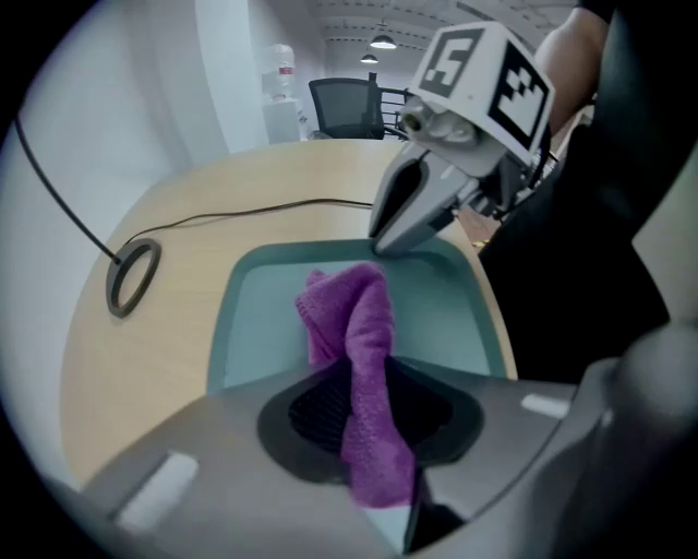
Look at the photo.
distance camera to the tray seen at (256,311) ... 0.13 m
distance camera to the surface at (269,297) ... 0.14 m
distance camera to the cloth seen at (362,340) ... 0.11 m
